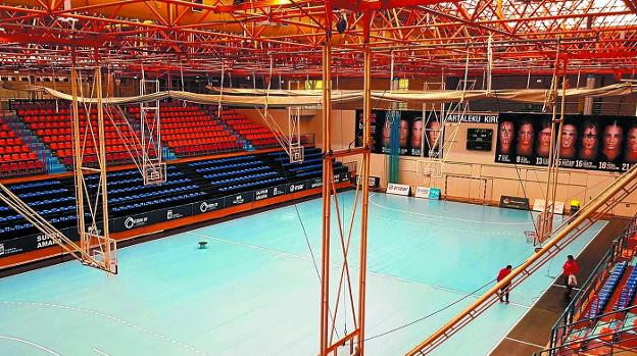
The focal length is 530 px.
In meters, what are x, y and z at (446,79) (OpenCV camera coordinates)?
(7.68, -5.93, 31.88)

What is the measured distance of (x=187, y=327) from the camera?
40.2 ft

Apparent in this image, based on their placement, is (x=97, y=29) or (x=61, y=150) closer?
(x=97, y=29)

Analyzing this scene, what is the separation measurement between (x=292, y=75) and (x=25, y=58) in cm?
1497

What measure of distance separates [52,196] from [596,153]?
22.6m

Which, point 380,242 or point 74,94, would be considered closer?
point 74,94

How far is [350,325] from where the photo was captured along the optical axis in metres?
12.9

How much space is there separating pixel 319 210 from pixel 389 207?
342 centimetres

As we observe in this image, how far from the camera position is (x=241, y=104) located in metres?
18.4

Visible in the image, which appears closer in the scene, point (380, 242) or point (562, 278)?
point (562, 278)

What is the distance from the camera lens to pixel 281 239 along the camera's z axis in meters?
19.9

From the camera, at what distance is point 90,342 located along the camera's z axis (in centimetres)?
1135

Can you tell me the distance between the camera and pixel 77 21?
16250mm

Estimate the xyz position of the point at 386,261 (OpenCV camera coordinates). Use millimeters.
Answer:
(2213, 2729, 17344)

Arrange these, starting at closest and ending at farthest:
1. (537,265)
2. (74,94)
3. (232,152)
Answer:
1. (537,265)
2. (74,94)
3. (232,152)

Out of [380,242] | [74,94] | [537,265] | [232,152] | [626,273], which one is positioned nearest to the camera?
[537,265]

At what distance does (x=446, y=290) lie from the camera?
48.8ft

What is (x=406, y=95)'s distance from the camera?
1530cm

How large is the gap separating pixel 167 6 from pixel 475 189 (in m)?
19.6

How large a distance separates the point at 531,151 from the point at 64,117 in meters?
22.3

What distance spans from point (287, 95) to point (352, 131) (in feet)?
38.8

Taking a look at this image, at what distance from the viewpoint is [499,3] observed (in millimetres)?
11648

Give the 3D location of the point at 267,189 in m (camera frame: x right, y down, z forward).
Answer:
(-2.42, 0.54, 25.52)
